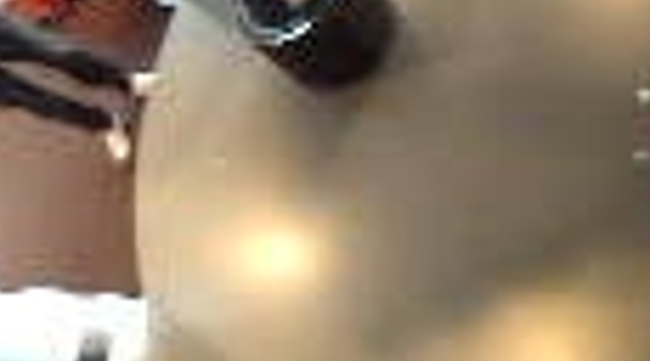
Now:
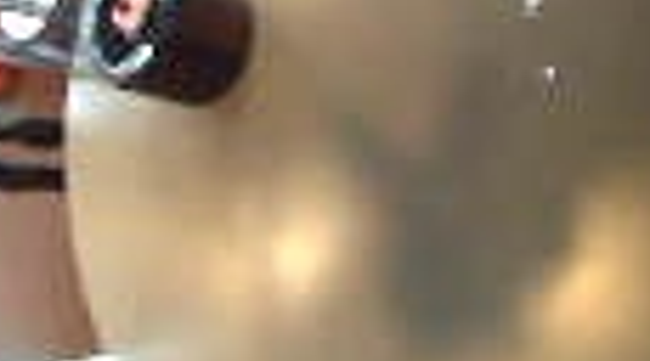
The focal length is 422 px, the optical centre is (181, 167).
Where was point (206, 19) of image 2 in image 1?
[364, 13]
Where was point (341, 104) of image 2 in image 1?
[457, 127]
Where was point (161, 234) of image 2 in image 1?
[239, 196]
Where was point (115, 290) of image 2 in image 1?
[177, 239]
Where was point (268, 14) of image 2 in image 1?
[409, 25]
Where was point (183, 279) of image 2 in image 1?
[253, 243]
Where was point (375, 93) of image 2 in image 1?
[491, 127]
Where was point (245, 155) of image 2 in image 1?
[351, 146]
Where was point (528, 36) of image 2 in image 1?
[636, 119]
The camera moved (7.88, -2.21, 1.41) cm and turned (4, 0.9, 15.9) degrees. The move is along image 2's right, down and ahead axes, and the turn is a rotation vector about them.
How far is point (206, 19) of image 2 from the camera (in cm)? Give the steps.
Match in image 1: (364, 13)
Lens distortion: too large to triangulate
Depth by eye ≈ 29.5 cm
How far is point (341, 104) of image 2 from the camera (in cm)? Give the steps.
Match in image 1: (457, 127)
Lens distortion: too large to triangulate
Depth by eye ≈ 26.8 cm
